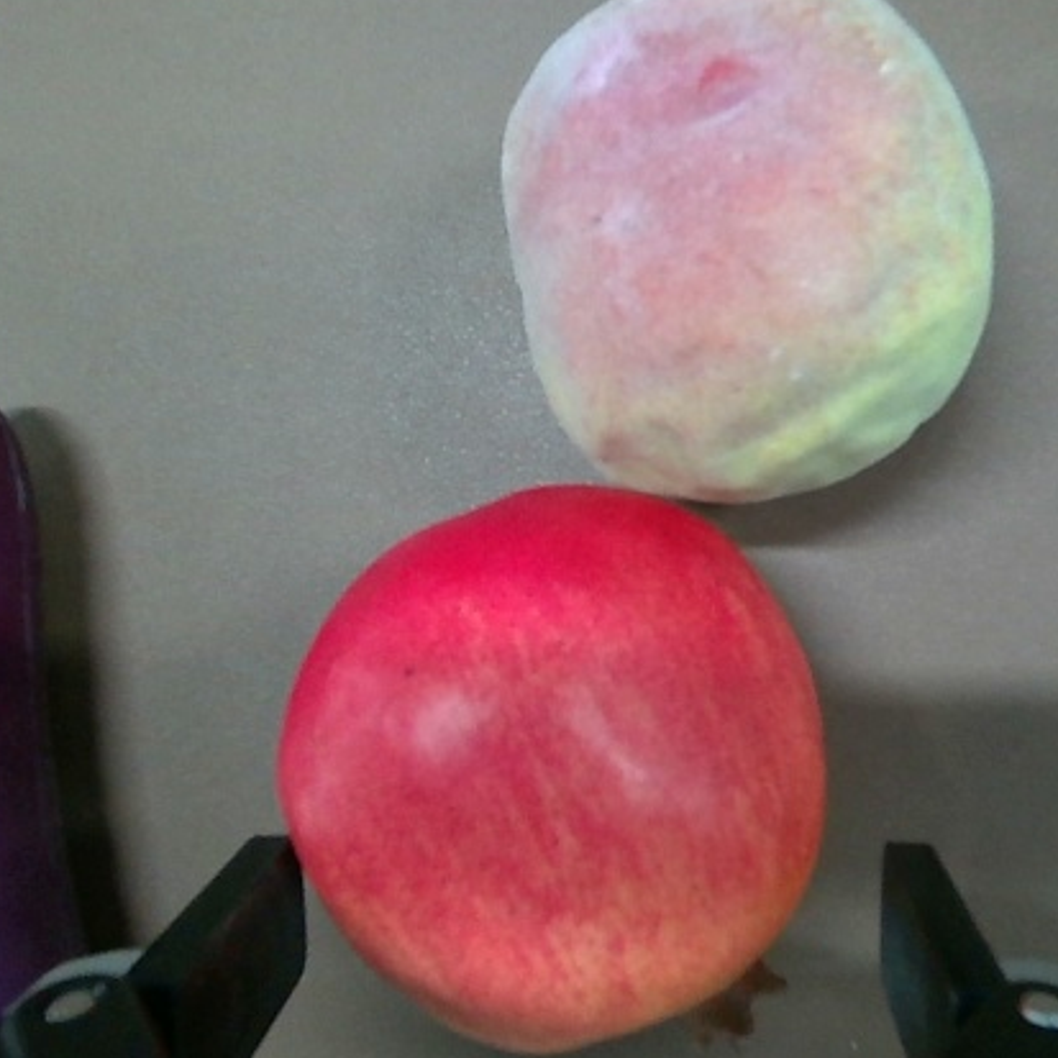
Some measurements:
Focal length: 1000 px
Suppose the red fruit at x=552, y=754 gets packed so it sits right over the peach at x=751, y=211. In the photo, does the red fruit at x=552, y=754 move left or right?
Right.
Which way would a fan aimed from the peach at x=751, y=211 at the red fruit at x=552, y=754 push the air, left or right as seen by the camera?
Left.
